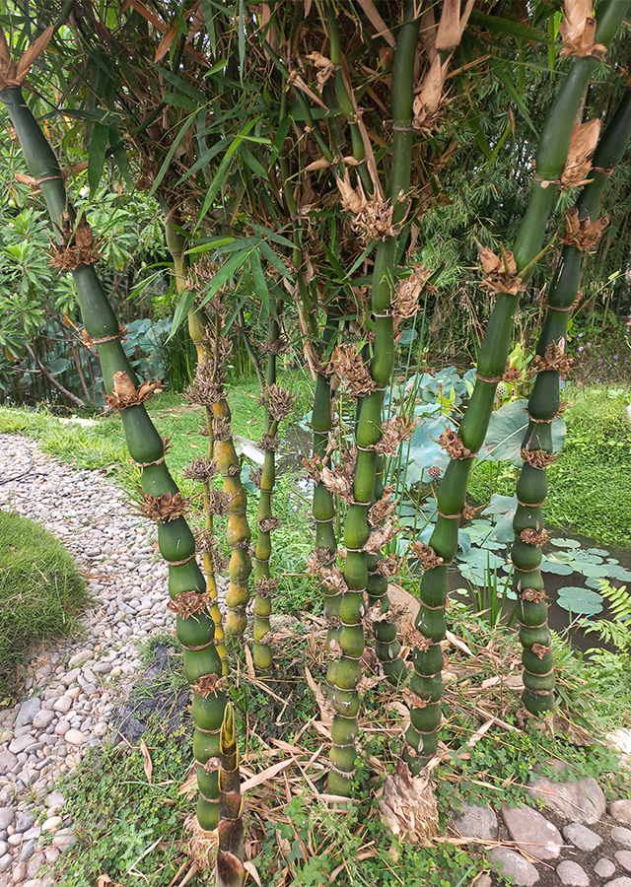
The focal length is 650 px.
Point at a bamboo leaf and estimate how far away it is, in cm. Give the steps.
Position in the image: (223, 170)
Edges: (194, 229), (255, 117)
Size in the image = sqrt((255 - 194)^2 + (229 - 117)^2) = 128 px
Actual size: about 24.5 cm
Distance = focal length * actual size / size in the image = 650 * 24.5 / 128 = 124.4 cm
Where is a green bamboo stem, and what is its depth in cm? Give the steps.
Position in the image: (370, 416)
Edges: (340, 794), (411, 2)
Size in the image = sqrt((411 - 340)^2 + (794 - 2)^2) = 795 px
Actual size: about 175.7 cm
Distance = focal length * actual size / size in the image = 650 * 175.7 / 795 = 143.7 cm
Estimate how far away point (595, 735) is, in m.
1.883
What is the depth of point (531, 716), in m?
1.871
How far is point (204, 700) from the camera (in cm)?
145.2
